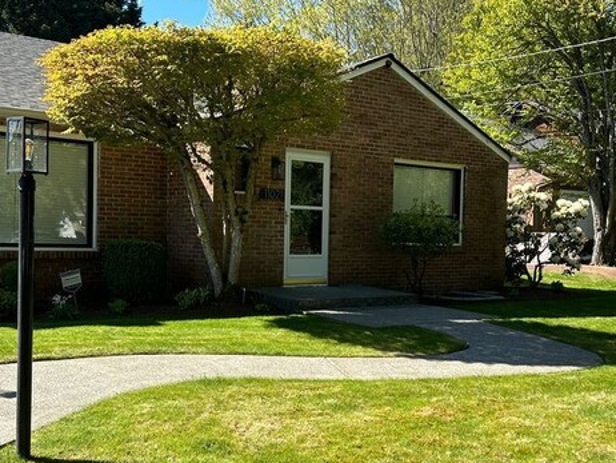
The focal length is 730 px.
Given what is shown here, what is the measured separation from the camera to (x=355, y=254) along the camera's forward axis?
12.8 m

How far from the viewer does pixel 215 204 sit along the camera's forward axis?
11318 millimetres

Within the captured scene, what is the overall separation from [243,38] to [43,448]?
6.19 meters

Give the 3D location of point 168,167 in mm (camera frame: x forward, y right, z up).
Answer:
(12548, -2388, 1095)

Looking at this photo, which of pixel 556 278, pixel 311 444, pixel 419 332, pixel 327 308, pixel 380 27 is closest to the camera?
pixel 311 444

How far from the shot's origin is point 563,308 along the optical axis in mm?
12325

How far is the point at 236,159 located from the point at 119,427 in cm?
634

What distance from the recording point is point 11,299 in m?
9.51

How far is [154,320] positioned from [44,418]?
4.57 meters

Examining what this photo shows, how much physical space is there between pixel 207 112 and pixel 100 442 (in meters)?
6.48

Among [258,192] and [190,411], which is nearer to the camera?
[190,411]

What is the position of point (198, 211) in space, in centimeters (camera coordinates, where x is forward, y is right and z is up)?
(1081, -163, 29)

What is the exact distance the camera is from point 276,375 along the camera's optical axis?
645 cm

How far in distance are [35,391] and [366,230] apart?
26.4ft

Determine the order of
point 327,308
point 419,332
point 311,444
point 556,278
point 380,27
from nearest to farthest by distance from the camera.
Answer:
point 311,444 → point 419,332 → point 327,308 → point 556,278 → point 380,27

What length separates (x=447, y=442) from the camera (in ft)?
15.1

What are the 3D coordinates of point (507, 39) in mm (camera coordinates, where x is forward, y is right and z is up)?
(19216, 5061, 4876)

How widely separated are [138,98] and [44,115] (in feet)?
6.75

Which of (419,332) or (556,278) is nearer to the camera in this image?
(419,332)

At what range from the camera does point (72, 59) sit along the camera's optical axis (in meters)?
9.29

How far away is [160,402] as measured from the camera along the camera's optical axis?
5326 mm

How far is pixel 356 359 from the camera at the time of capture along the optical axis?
742 centimetres
